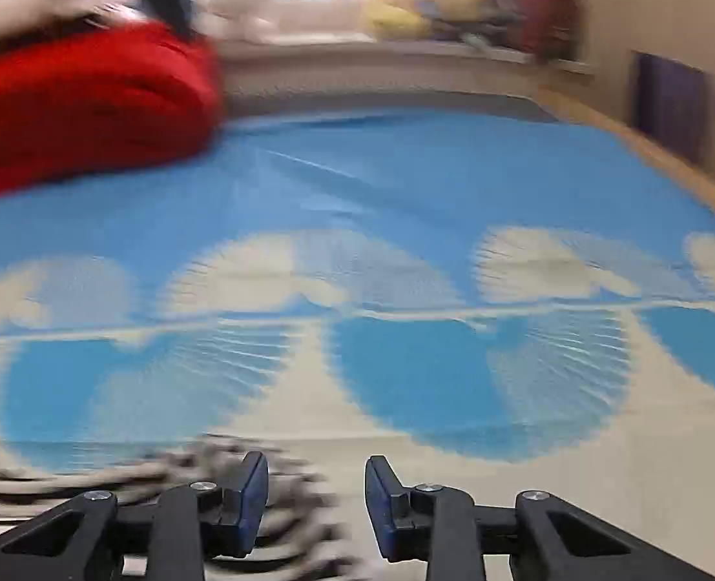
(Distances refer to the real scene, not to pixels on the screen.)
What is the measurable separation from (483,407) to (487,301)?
122 millimetres

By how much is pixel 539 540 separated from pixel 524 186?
605mm

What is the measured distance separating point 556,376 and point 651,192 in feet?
1.572

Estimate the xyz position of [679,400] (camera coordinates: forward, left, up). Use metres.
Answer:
(0.299, -0.245, -0.073)

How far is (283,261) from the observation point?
0.456 m

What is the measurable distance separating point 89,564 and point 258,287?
368 millimetres

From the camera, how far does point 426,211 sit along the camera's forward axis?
0.542m

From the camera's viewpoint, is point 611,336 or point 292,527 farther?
point 611,336

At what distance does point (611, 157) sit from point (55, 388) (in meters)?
0.858

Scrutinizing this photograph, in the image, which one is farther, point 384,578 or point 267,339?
point 267,339

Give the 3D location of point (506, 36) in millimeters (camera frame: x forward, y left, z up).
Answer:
(1143, -409, 700)

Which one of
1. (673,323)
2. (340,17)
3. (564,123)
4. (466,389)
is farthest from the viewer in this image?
(340,17)

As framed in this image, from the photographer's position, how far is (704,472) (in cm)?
24.5

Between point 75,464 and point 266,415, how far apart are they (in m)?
0.133

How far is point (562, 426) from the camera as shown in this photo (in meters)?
0.287

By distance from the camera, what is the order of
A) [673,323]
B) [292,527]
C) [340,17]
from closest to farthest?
1. [292,527]
2. [673,323]
3. [340,17]

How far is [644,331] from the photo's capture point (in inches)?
14.45

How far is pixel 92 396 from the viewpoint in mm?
311

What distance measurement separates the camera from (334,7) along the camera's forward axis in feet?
4.126

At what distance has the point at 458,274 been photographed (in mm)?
435

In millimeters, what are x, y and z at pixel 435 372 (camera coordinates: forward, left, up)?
(331, -54, -56)

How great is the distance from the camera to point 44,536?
6.6cm
